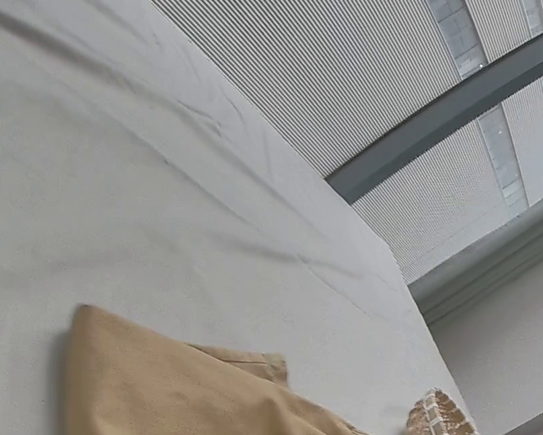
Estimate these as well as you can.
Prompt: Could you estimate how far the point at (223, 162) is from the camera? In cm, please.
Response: Relative to the camera, the point at (223, 162) sits at a depth of 57.5 centimetres.

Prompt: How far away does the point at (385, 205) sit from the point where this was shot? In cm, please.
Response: Looking through the camera, the point at (385, 205) is about 144.6 centimetres away.

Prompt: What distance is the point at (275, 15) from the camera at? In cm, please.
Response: The point at (275, 15) sits 106.9 centimetres from the camera.

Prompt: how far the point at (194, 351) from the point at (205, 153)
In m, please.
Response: From the point at (194, 351) to the point at (205, 153) it is 0.370 metres.

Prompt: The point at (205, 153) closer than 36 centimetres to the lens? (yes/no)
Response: No

